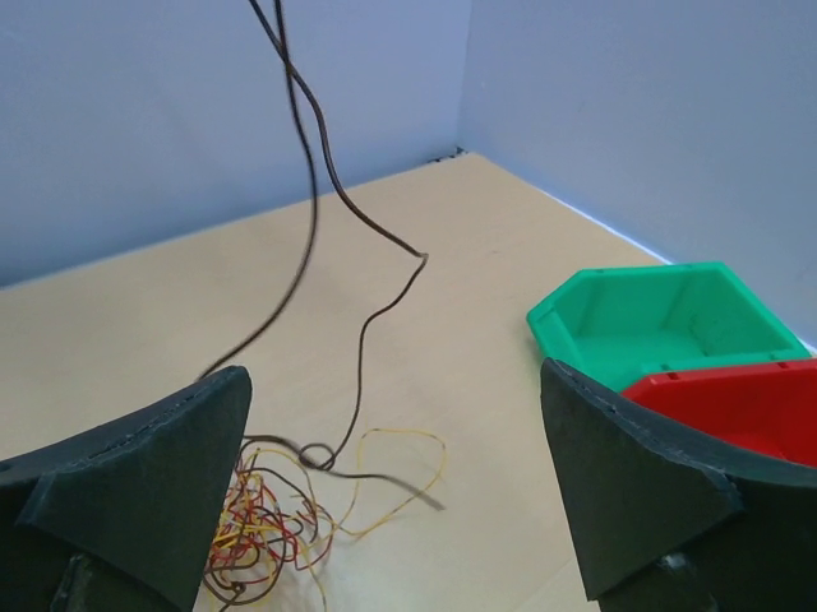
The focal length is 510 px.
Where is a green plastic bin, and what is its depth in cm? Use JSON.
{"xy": [622, 324], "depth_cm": 48.0}
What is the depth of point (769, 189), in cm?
48.1
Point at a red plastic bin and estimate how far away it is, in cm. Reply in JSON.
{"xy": [758, 407], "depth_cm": 38.7}
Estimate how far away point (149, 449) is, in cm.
9.2
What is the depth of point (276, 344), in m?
0.463
